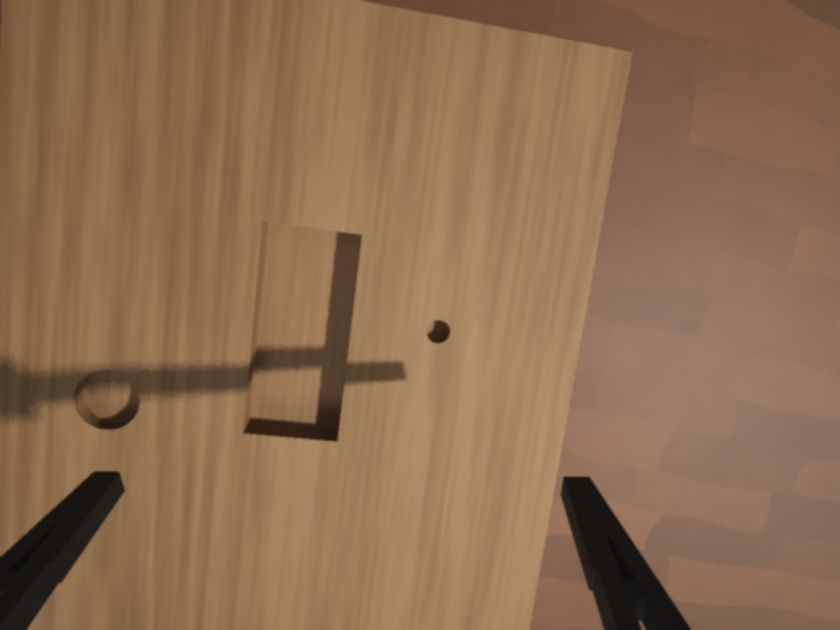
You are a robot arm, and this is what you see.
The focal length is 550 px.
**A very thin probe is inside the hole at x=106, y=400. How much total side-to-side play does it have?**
16 millimetres

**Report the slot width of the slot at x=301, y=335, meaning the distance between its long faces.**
25 millimetres

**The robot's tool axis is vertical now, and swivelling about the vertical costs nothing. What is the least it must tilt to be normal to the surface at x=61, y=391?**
0°

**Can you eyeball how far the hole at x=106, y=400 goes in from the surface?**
5 millimetres

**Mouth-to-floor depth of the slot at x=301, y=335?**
9 millimetres

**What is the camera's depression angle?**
79°

